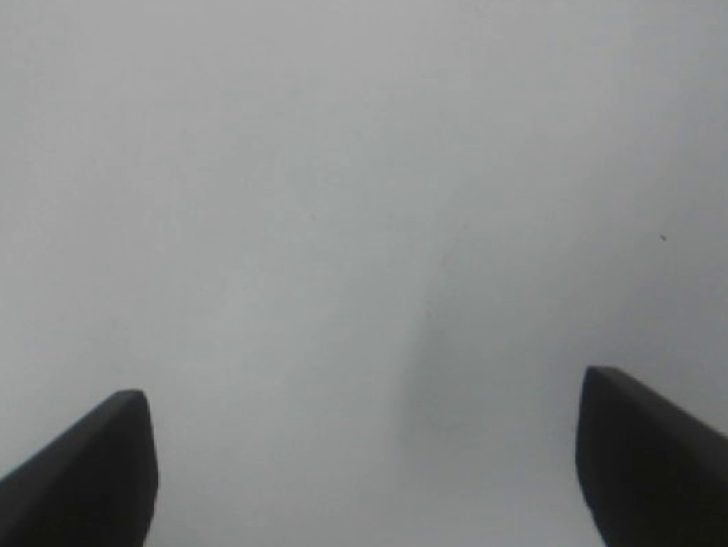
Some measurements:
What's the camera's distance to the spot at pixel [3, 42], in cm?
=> ~30.0 centimetres
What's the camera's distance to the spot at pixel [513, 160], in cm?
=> ~28.9 centimetres
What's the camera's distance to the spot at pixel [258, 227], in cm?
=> ~29.0 centimetres
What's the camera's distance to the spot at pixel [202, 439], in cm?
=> ~28.5 centimetres
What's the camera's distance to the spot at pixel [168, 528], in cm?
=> ~28.3 centimetres
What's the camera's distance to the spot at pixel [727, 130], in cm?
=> ~28.8 centimetres
